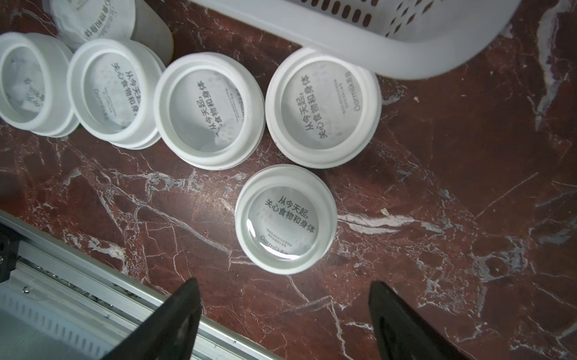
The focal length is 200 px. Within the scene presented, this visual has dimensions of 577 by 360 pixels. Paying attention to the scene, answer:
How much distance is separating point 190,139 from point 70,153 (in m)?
0.220

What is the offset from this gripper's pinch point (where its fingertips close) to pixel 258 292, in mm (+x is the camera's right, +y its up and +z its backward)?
(-29, -73, -137)

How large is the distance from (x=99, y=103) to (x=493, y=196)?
0.339 metres

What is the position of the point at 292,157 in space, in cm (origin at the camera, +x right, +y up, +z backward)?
(0.6, 1.2, -13.7)

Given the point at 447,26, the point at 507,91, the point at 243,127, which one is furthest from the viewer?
the point at 507,91

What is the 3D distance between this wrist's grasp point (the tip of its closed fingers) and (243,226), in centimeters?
5.8

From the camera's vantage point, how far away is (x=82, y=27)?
0.159 m

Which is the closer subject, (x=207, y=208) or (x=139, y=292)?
(x=207, y=208)

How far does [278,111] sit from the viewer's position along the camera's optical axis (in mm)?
126

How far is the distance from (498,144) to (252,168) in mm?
225

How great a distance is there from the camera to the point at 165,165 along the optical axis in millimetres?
227

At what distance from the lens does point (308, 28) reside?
0.299 ft

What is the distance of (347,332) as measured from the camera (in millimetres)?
223

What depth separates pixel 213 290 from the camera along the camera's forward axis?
0.241m

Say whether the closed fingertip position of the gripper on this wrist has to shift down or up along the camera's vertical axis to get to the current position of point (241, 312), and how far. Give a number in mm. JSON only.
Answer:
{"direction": "down", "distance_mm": 99}

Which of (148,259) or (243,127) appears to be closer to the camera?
(243,127)

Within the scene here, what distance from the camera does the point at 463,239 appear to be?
0.193m

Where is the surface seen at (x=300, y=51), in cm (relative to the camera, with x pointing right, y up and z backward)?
(1.0, 6.8, -11.8)

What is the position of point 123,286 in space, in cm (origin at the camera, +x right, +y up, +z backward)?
(-20.4, -13.1, -25.7)

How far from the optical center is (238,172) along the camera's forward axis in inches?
8.49

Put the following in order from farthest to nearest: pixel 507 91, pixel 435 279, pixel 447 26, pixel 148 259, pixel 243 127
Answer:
pixel 148 259 > pixel 435 279 > pixel 507 91 > pixel 243 127 > pixel 447 26

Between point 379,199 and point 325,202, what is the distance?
0.092 meters

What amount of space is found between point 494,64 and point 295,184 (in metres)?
0.197

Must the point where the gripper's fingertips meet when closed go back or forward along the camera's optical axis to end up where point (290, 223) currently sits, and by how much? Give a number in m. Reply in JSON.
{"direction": "forward", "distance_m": 0.048}

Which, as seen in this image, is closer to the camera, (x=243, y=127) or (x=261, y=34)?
(x=243, y=127)

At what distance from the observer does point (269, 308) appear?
0.233m

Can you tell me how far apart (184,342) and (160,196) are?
186 millimetres
